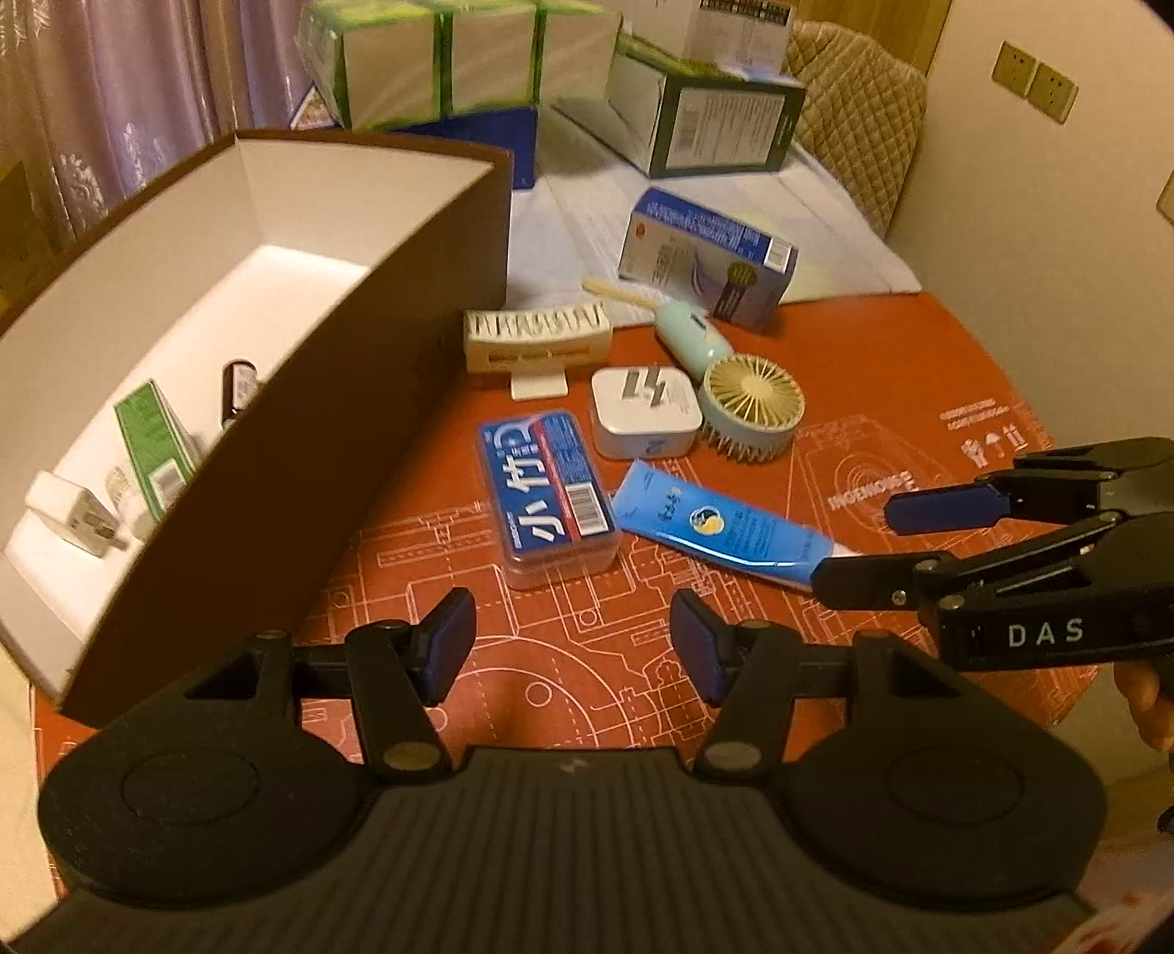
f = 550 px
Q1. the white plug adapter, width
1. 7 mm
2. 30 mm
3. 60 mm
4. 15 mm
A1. 3. 60 mm

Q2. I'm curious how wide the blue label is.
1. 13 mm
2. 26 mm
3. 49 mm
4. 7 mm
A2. 3. 49 mm

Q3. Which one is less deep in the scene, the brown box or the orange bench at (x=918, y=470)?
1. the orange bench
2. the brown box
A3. 2. the brown box

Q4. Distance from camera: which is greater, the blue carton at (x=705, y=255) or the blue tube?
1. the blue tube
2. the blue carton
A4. 2. the blue carton

